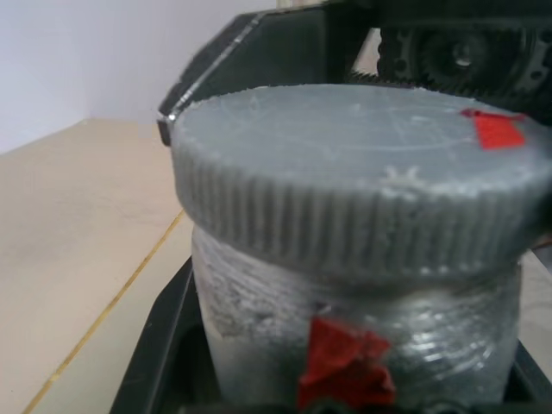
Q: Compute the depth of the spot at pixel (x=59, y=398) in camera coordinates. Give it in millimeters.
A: 211 mm
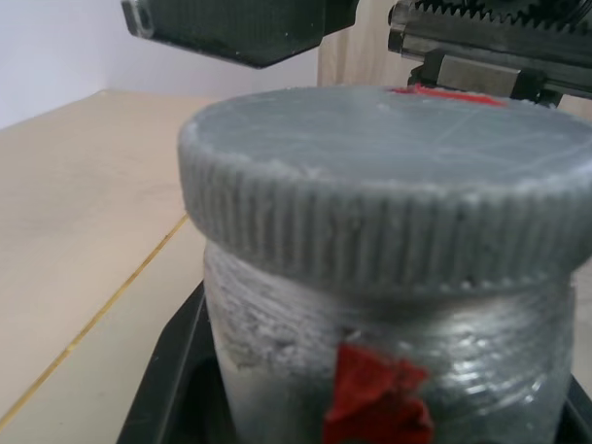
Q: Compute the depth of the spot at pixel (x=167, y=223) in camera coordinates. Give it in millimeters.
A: 355 mm
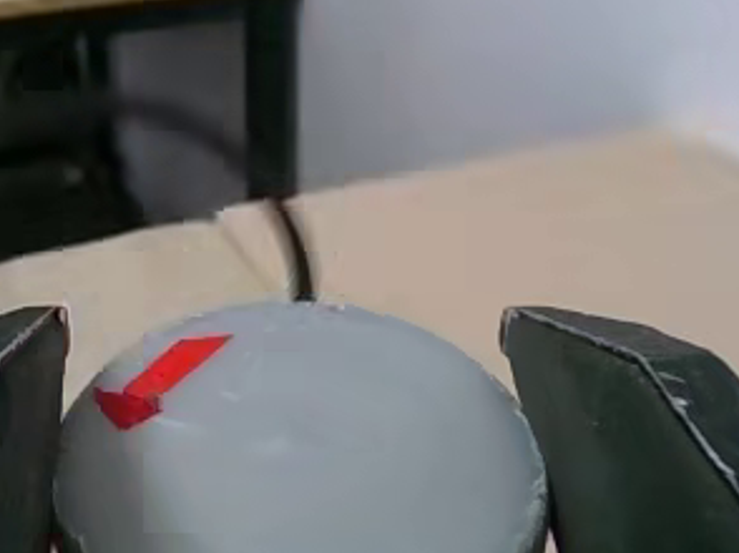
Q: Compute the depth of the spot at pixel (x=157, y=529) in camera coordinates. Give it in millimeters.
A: 84 mm
